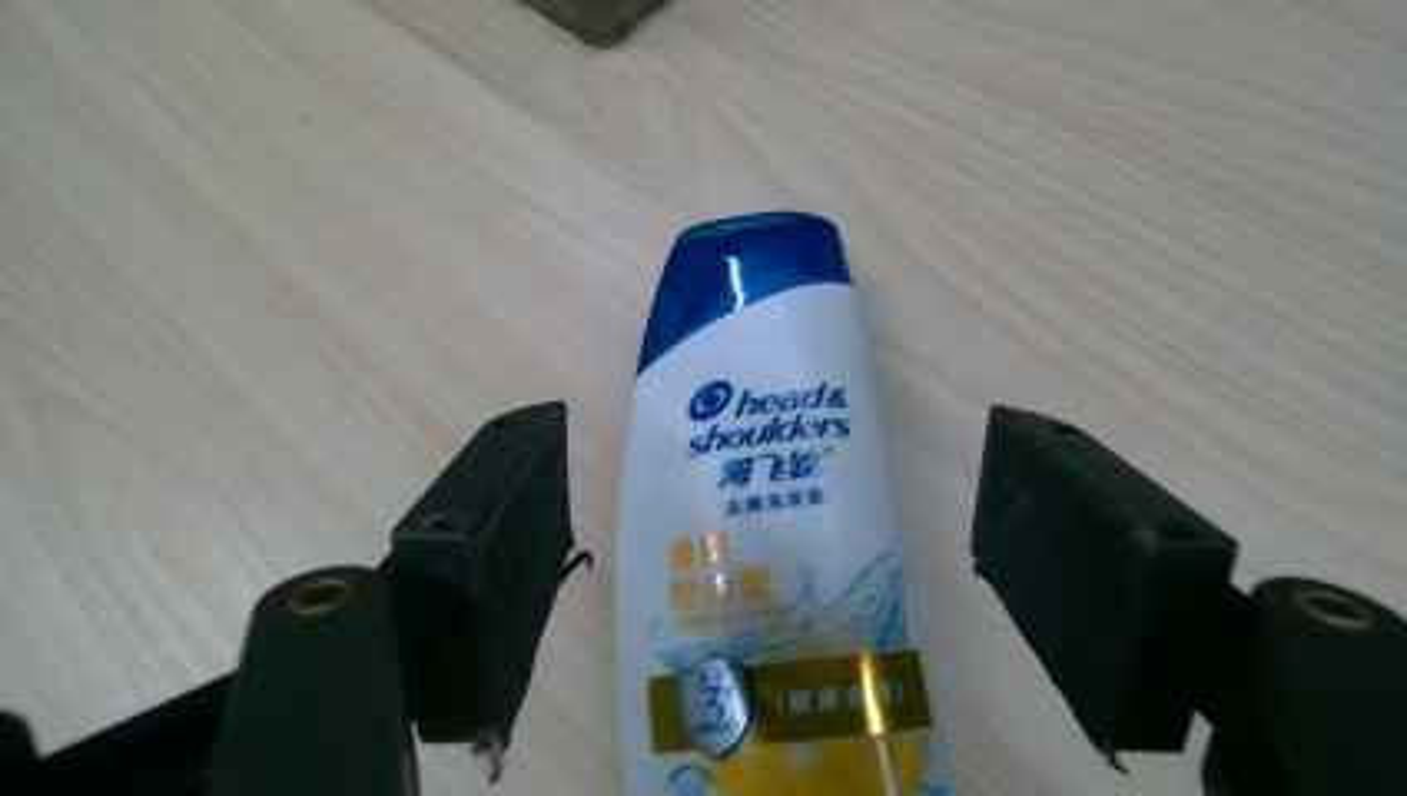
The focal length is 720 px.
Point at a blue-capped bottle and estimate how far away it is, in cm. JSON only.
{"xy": [768, 648], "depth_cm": 12.5}
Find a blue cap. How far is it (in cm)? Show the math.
Position in the image: (744, 257)
Edges: (654, 305), (834, 228)
Size in pixels = √((834 - 654)² + (305 - 228)²) = 196 px
Real size ≈ 4.5 cm
Depth = focal length × real size / size in pixels = 720 × 4.5 / 196 = 16.5 cm
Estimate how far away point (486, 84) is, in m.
0.230
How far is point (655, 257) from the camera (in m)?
0.202
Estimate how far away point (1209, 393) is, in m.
0.181
